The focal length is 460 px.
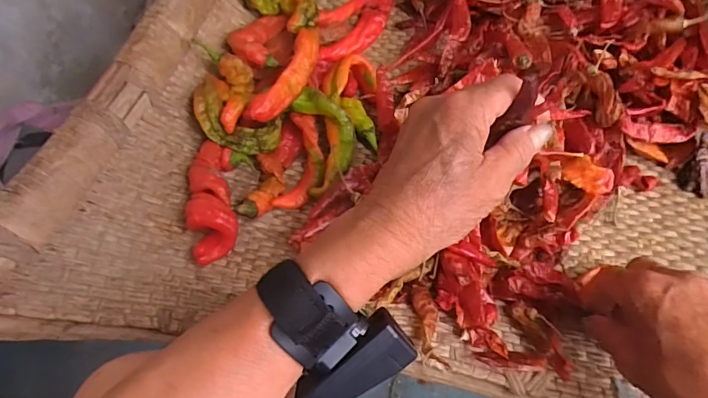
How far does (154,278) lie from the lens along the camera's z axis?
1.104 feet

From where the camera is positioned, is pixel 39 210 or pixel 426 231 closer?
pixel 426 231

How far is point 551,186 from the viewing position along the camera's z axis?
375 mm

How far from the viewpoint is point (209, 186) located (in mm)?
362

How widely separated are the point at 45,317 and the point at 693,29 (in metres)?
0.62

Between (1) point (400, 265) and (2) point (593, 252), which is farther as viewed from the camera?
(2) point (593, 252)

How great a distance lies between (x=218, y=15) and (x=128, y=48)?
0.339 feet

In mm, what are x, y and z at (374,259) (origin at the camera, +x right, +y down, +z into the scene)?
(10, 29, 223)

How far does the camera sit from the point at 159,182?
37.3cm

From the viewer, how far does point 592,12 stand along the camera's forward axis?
0.47m

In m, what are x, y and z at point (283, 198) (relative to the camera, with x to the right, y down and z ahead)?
(-0.059, -0.001, 0.390)

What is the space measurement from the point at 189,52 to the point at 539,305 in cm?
36.0

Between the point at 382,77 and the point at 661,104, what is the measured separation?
256 mm

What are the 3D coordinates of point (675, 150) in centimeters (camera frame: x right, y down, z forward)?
(29.2, -4.4, 42.2)

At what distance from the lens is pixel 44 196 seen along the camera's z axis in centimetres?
30.9

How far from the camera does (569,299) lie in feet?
1.14

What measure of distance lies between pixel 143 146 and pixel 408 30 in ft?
1.02

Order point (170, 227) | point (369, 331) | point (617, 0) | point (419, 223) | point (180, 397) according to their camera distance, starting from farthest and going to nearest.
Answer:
point (617, 0)
point (170, 227)
point (369, 331)
point (419, 223)
point (180, 397)

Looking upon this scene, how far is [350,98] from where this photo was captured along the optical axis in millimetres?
448

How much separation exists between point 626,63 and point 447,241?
33.7 cm

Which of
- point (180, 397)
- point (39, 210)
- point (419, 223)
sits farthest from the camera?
point (39, 210)

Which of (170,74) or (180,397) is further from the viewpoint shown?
(170,74)

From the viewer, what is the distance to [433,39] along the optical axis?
1.568 feet
